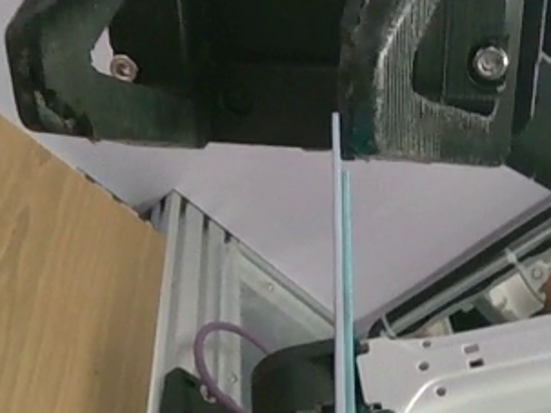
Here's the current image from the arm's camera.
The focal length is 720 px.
What's the 3D distance the spot at pixel (0, 357) to the spot at pixel (457, 277)? Answer in cm. Roughly is fine. Tell me briefly.
48 cm or so.
What is the depth value of the spot at pixel (202, 308)? Answer in cm. Roughly is fine. Tell me briefly.
Its depth is about 62 cm.
What distance separates the spot at pixel (546, 364) from the camera? Answer in cm. Roughly is fine. Tell me briefly.
The camera is 38 cm from the spot at pixel (546, 364).
How far into the scene is the spot at pixel (357, 326), counting from the camera? Answer in cm. Roughly is fine. Tell me briefly.
Close to 81 cm.
Please identify which of the spot at pixel (457, 277) and the spot at pixel (0, 357) is nearest the camera. Tell me briefly.
That would be the spot at pixel (0, 357).
how far between the spot at pixel (357, 326) and the spot at pixel (68, 50)
Answer in cm. Roughly is fine. Tell me briefly.
About 73 cm, straight-line.
